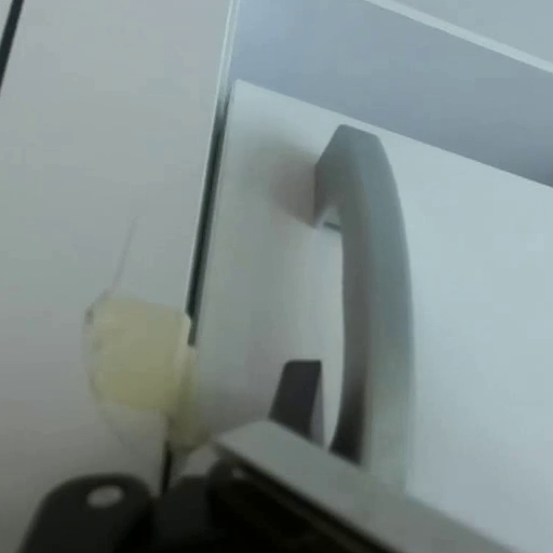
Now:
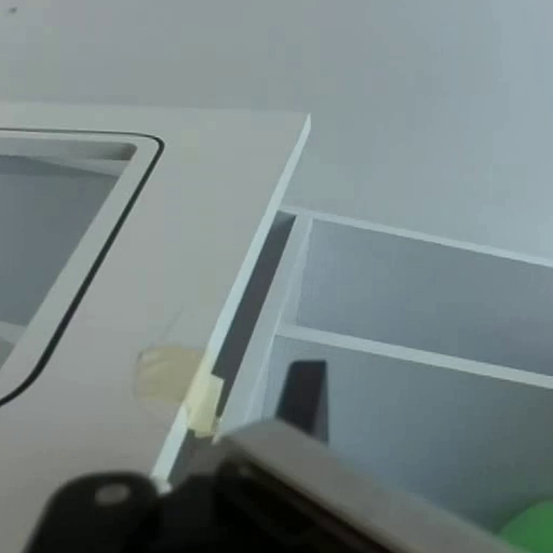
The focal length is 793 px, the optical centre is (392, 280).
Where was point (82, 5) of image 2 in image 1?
out of view
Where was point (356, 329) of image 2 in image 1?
hidden
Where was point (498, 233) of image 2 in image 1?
[461, 5]
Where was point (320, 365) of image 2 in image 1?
on the gripper
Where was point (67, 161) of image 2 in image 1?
out of view
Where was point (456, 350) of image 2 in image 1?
hidden
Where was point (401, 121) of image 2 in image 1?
out of view
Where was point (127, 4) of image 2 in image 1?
out of view
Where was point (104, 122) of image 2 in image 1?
out of view
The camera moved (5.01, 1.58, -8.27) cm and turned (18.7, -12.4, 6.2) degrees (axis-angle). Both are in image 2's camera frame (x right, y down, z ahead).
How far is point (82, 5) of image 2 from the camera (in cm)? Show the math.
Same point in image 1: out of view, so can't triangulate
Depth ≈ 44.9 cm
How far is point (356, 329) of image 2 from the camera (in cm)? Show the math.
Same point in image 1: hidden, so can't triangulate
Depth ≈ 45.2 cm
